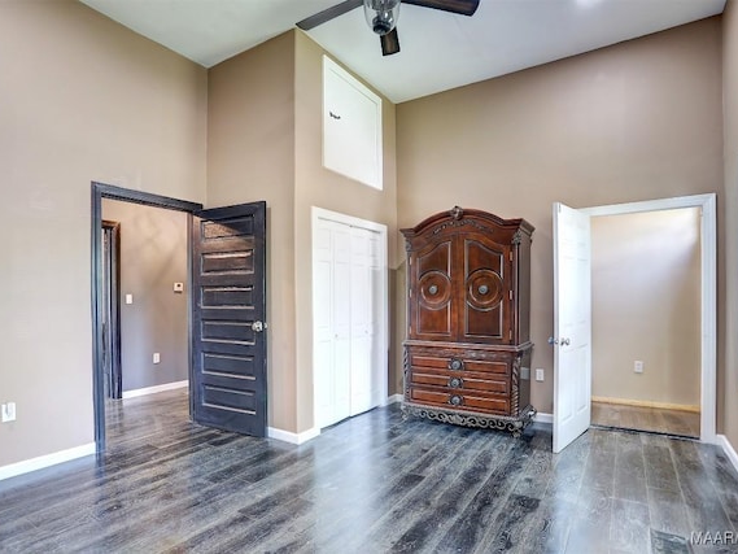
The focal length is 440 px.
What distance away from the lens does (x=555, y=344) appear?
3647 mm

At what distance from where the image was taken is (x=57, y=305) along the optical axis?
3233 millimetres

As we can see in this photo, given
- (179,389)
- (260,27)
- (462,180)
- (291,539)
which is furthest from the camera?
(179,389)

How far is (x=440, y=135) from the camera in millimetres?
5012

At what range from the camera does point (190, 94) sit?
14.1 feet

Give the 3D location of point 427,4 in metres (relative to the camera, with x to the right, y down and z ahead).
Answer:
(0.38, -1.78, 2.89)

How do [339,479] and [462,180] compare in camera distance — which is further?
[462,180]

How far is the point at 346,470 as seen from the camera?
3206 mm

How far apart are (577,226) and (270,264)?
2.80m

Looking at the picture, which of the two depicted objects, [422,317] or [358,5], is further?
[422,317]

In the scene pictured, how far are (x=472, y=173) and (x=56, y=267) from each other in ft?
12.9

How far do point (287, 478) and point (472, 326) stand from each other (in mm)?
2080

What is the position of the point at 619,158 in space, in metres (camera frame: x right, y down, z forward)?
(2.30, -1.08, 4.09)

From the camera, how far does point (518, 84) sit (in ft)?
14.9

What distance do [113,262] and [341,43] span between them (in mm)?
3638

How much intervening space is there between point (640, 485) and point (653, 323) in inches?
98.2

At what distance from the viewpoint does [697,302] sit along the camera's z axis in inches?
185

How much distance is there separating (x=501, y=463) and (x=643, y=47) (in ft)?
12.6

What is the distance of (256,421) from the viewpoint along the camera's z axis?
3.91 meters

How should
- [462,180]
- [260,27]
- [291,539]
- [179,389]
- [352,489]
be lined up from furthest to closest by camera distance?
[179,389] > [462,180] > [260,27] > [352,489] > [291,539]

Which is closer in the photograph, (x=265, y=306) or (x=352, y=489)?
(x=352, y=489)

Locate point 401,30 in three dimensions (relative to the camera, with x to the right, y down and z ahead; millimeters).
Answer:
(281, -2161, 3859)

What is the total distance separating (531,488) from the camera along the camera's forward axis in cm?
292
